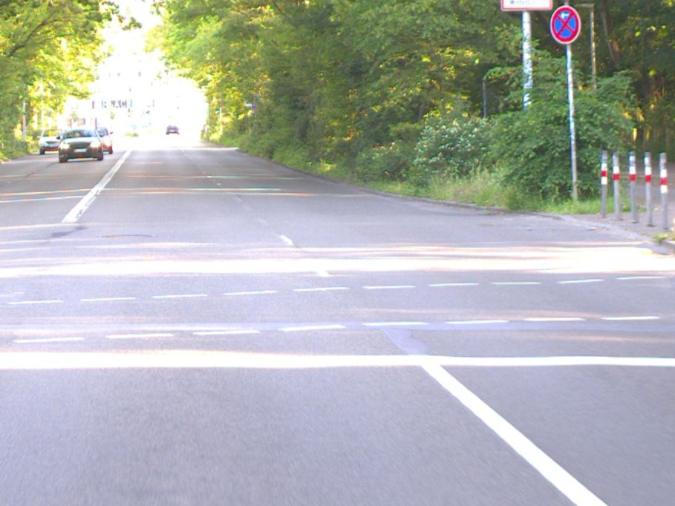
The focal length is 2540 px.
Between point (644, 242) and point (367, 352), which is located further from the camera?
point (644, 242)

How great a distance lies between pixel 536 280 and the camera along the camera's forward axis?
24.5m

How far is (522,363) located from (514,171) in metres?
28.9

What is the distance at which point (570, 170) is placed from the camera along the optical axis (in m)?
41.5

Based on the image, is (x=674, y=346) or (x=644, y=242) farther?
(x=644, y=242)

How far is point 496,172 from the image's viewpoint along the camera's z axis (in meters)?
50.4

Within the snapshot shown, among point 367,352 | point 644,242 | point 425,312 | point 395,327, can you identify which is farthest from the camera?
point 644,242

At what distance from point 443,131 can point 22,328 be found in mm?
39733

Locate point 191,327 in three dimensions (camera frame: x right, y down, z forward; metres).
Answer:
(-1.09, 0.56, 19.11)

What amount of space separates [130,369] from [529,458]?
4.64 meters

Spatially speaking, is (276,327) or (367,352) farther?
(276,327)

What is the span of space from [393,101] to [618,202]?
23.6 m

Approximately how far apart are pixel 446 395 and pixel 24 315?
266 inches

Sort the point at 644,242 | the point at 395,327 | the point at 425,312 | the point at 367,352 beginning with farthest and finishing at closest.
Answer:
the point at 644,242
the point at 425,312
the point at 395,327
the point at 367,352

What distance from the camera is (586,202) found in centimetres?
4059

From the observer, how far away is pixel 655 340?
727 inches

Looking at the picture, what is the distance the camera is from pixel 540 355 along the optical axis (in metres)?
17.5

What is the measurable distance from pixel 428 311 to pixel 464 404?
680cm

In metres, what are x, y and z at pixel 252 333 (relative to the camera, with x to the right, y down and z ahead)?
(-0.63, 0.59, 18.78)

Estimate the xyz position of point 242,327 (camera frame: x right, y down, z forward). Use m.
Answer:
(-0.71, 0.56, 19.12)

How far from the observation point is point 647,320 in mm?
20013

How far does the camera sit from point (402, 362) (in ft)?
54.1

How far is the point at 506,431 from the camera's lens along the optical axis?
12.9 m
